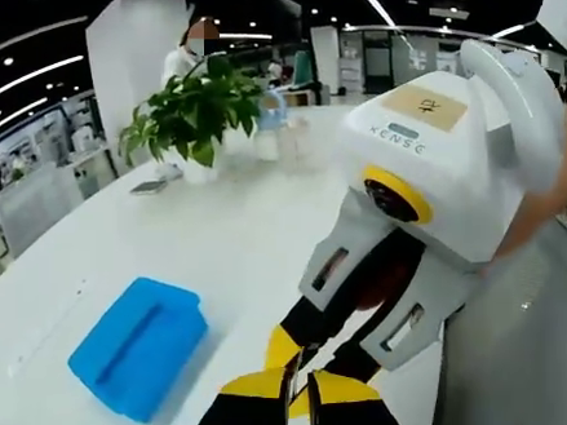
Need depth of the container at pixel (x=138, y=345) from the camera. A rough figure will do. 30 centimeters.
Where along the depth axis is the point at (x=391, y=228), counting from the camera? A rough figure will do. 13 centimeters.
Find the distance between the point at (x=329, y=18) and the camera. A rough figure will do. 476 centimeters.
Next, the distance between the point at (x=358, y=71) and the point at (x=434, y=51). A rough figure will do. 179 centimeters.
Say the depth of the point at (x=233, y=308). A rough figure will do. 34 centimeters.
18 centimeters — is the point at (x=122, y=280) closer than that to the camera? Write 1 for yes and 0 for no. 0
